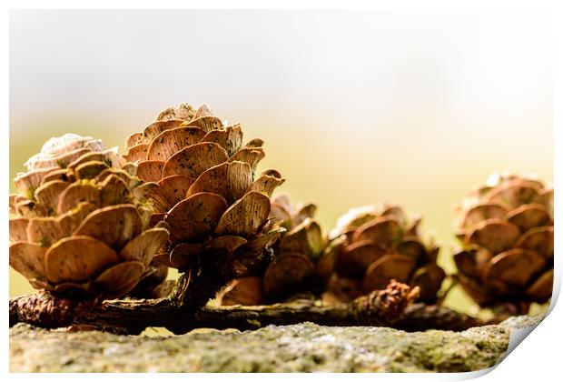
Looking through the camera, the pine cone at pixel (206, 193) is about 16.8 cm away.
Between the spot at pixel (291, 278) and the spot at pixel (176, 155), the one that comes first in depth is the spot at pixel (176, 155).
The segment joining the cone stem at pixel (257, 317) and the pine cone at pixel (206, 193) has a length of 3.4 cm.
